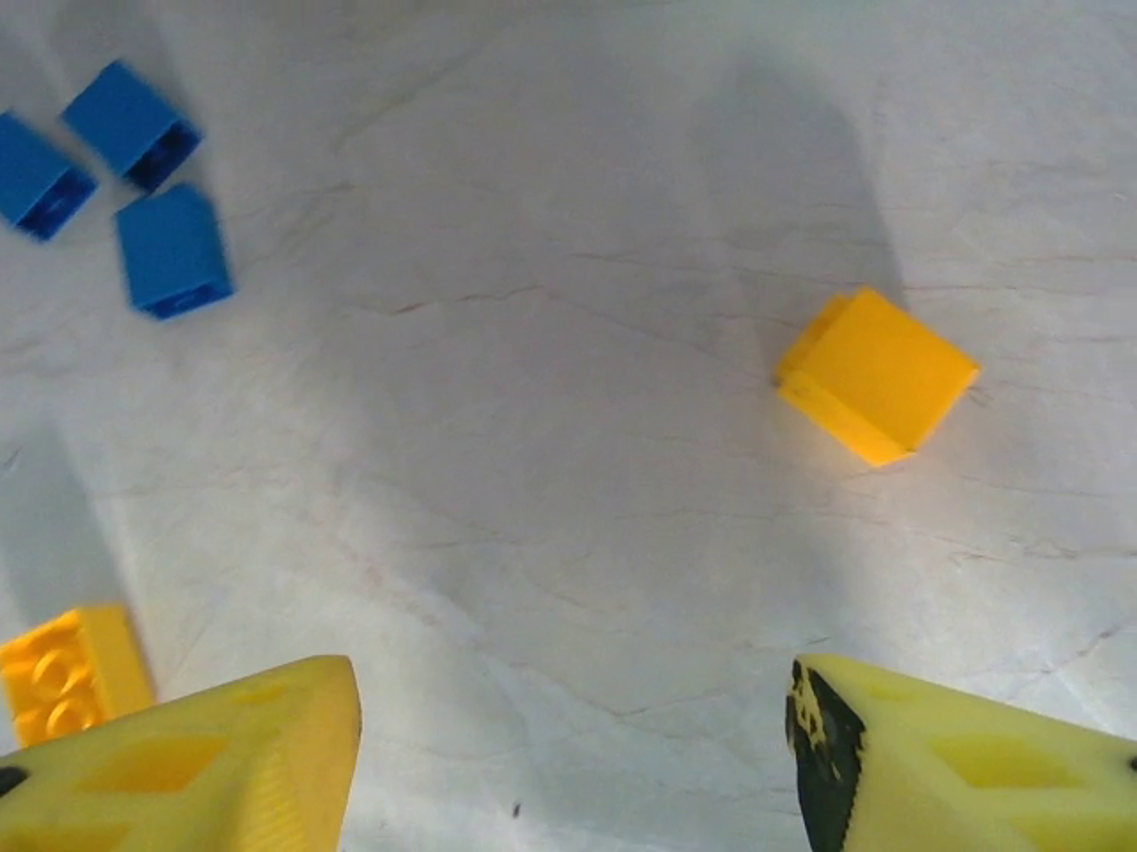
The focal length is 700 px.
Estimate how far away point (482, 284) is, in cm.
24.2
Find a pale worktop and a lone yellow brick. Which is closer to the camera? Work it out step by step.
Pale worktop: at (533, 444), depth ≈ 23.1 cm
Lone yellow brick: at (874, 377), depth ≈ 18.9 cm
Comparison: 18.9 < 23.1
Closer: lone yellow brick
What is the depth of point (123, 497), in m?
0.247
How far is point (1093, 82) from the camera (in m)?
0.226
